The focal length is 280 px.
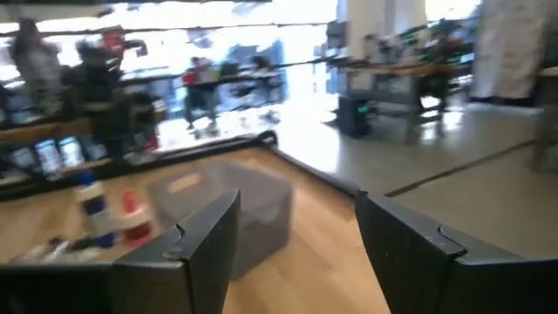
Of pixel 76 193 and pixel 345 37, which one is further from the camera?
pixel 345 37

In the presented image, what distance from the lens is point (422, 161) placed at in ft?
9.07

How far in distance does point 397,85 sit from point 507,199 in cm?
178.8

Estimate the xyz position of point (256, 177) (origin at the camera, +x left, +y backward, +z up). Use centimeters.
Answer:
(3.2, -42.6, -3.0)

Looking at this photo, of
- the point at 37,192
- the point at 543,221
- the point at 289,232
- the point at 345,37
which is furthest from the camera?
the point at 345,37

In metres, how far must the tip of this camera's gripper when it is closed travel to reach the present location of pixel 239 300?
0.24

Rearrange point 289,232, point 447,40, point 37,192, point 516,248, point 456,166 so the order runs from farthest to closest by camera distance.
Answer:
point 447,40, point 456,166, point 516,248, point 37,192, point 289,232

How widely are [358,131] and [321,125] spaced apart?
2.490ft

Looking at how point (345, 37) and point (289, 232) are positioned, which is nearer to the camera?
point (289, 232)

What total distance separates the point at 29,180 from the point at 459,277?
2.566 ft

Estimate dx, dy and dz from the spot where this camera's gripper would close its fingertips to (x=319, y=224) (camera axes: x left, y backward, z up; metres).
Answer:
(-0.051, -0.316, -0.082)

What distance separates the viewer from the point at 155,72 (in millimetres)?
3863

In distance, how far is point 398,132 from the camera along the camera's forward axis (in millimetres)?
3769

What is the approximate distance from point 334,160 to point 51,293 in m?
3.05

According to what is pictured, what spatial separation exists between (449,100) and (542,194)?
158.6 cm

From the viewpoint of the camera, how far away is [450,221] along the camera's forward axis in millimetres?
1812

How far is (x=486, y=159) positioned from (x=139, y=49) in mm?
4238

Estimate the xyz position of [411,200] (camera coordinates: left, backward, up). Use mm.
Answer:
(-999, -2111, -318)

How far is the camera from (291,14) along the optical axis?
13.804ft

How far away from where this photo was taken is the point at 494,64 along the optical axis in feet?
10.23

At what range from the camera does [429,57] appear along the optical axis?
3.09 m

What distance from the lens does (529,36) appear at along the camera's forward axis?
283.5cm

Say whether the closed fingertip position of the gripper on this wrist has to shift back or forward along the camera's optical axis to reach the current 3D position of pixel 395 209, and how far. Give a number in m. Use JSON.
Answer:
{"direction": "back", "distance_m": 0.022}

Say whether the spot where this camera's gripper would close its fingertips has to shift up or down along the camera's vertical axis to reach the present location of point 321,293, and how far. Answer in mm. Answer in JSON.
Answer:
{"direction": "down", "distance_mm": 126}

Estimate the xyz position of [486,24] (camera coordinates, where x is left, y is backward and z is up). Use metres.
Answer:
(-2.261, -3.039, 1.436)

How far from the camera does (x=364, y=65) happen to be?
11.659 ft
